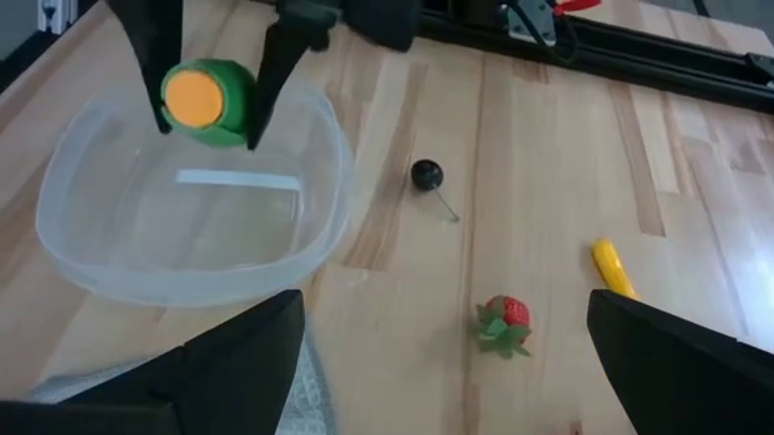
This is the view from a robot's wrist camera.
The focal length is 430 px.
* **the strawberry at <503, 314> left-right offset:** Right 4.0 cm
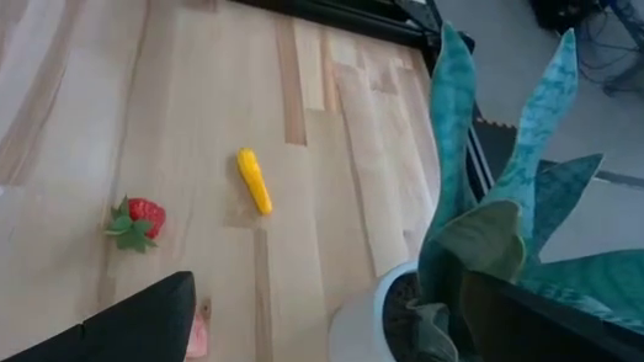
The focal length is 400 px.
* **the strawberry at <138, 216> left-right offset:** Left 12.1 cm
